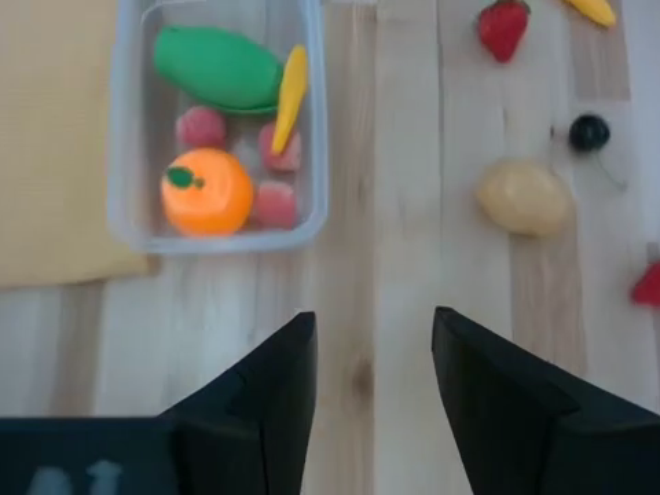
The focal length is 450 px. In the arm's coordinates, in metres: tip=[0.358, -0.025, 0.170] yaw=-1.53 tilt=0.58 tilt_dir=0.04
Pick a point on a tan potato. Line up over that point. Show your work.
Tan potato: pixel (524, 197)
Spot straight below the gripper: (348, 347)
Offset right in the image ≈ 0.103 m
Offset up in the image ≈ 0.086 m
Image right, in the arm's axes = (cos(yaw), sin(yaw)) = (cos(-1.53), sin(-1.53)) = (0.041, -0.999)
Image up, in the arm's axes = (-sin(yaw), cos(yaw)) = (0.999, 0.041)
Move = offset right × image right + offset up × image up = 0.103 × (0.041, -0.999) + 0.086 × (0.999, 0.041) = (0.090, -0.099) m
Goal = tip + move = (0.358, -0.025) + (0.090, -0.099) = (0.448, -0.124) m
Distance to move = √(0.090² + (-0.099)²) = 0.134 m
Lined up already (within 0.02 m)? 0.134 ≥ 0.02, so no
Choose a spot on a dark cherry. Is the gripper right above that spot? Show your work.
Dark cherry: pixel (589, 134)
Spot straight below the gripper: (348, 347)
Offset right in the image ≈ 0.155 m
Offset up in the image ≈ 0.133 m
Image right, in the arm's axes = (cos(yaw), sin(yaw)) = (cos(-1.53), sin(-1.53)) = (0.041, -0.999)
Image up, in the arm's axes = (-sin(yaw), cos(yaw)) = (0.999, 0.041)
Move = offset right × image right + offset up × image up = 0.155 × (0.041, -0.999) + 0.133 × (0.999, 0.041) = (0.139, -0.149) m
Goal = tip + move = (0.358, -0.025) + (0.139, -0.149) = (0.497, -0.174) m
Distance to move = √(0.139² + (-0.149)²) = 0.204 m
Lined up (within 0.02 m)? 0.204 ≥ 0.02, so no
